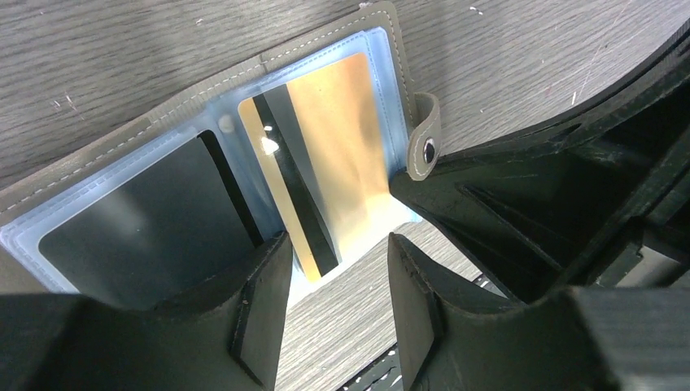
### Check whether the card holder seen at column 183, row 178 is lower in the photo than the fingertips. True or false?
False.

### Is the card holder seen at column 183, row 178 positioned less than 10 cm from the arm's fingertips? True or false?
True.

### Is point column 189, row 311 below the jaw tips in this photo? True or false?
True.

